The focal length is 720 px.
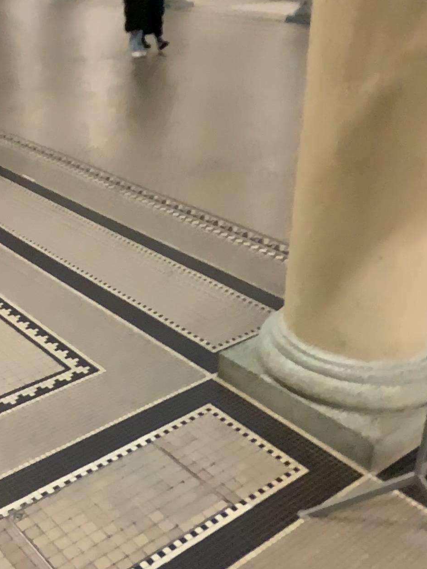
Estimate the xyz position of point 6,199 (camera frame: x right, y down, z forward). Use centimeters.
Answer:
(-134, -55, 463)

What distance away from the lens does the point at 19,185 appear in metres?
4.87

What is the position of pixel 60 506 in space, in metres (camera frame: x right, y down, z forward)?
(-0.46, 0.67, 2.12)

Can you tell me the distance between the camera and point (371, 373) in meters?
2.42

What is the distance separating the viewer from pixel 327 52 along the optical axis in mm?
2109

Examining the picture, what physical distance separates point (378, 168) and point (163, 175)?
2.97 meters

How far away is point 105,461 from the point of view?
2319 millimetres

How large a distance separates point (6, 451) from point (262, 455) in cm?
85

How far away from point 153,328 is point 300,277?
0.87 metres

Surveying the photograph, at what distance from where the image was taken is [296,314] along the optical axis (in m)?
2.53

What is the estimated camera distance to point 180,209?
14.8ft

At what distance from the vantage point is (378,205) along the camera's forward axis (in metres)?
2.20

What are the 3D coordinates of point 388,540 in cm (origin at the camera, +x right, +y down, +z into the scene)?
(50, 72, 204)

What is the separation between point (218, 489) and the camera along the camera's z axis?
7.28 feet

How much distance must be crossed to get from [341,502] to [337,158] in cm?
103

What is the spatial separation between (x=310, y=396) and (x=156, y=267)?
1.48 meters

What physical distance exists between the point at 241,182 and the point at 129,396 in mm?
2526

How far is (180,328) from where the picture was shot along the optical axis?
10.3ft
